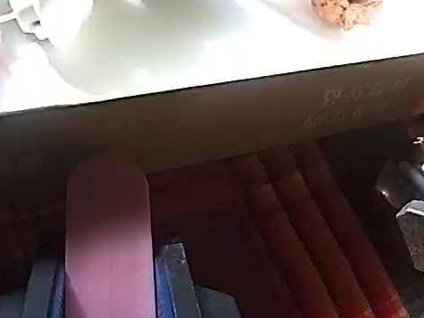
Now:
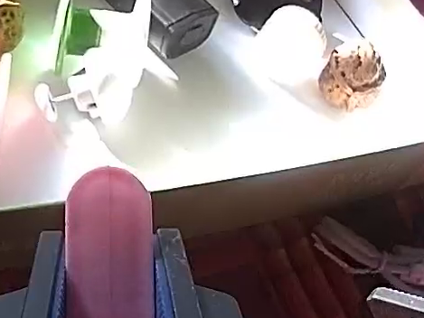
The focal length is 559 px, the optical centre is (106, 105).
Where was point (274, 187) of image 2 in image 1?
[248, 103]
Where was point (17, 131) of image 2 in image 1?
out of view
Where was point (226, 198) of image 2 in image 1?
[186, 116]
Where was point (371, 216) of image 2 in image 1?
[378, 147]
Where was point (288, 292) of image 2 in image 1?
[277, 237]
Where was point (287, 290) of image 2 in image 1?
[276, 234]
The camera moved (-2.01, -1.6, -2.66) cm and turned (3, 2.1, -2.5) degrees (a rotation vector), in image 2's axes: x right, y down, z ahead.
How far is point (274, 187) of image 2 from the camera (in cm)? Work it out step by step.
In image 1: (248, 103)
Lens distortion: too large to triangulate
Depth: about 15.5 cm
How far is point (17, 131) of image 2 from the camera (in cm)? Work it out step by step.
In image 1: out of view, so can't triangulate
Depth: about 18.8 cm
